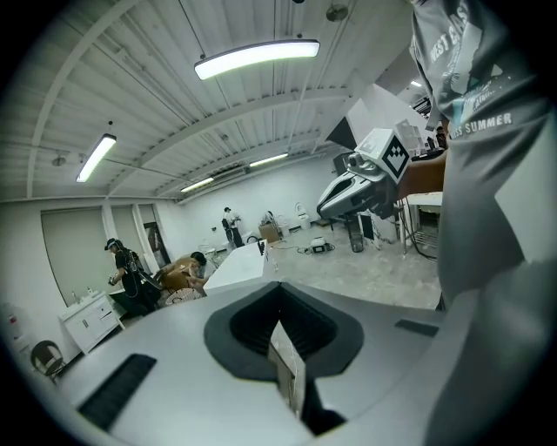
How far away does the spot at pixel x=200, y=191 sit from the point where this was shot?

About 461.5 cm from the camera.

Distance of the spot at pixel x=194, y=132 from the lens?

I'd estimate 168.0 cm.

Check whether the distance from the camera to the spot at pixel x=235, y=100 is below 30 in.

No

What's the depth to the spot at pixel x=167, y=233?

It's 371.1 cm away.

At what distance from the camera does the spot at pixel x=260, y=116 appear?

The camera is 215.5 cm from the spot at pixel x=260, y=116.

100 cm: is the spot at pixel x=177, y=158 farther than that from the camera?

Yes

